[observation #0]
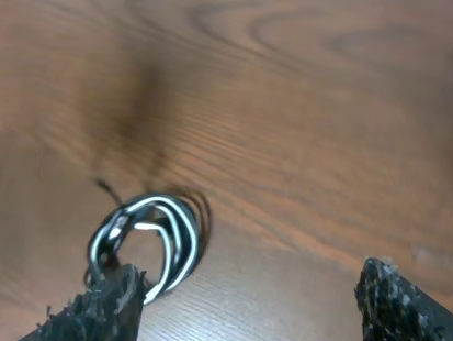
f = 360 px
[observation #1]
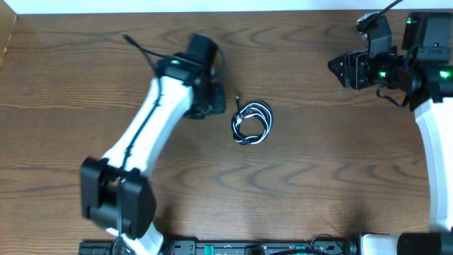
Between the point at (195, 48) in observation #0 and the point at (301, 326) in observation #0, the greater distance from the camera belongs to the point at (195, 48) in observation #0.
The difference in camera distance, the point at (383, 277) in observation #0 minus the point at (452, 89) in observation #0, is -28 centimetres.
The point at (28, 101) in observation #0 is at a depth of 53 centimetres.
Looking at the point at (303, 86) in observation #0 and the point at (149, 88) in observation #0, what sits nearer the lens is the point at (303, 86) in observation #0.
